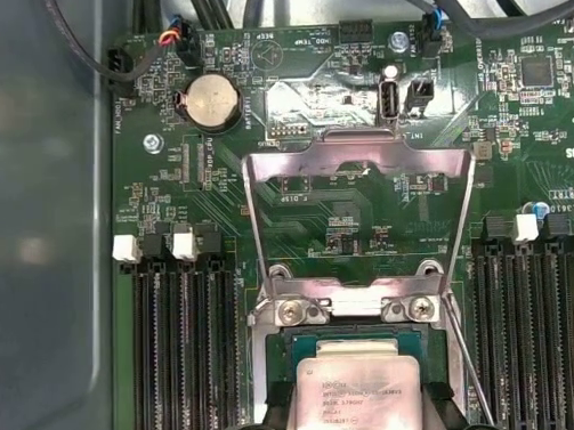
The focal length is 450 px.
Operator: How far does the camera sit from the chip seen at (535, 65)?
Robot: 17.0 centimetres
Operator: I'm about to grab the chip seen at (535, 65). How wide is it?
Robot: 1.1 centimetres
